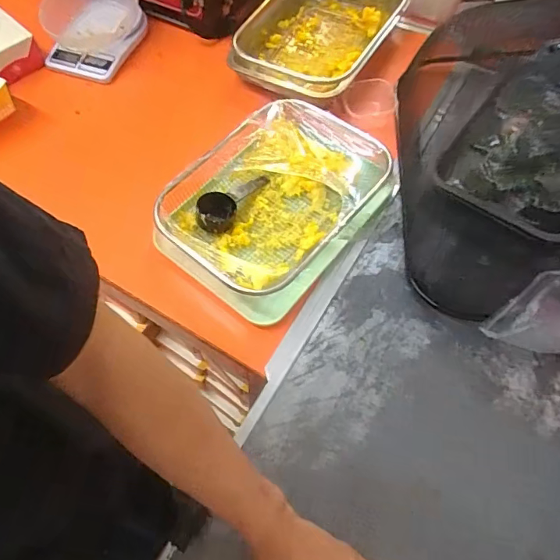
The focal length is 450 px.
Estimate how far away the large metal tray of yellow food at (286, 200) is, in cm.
61.8
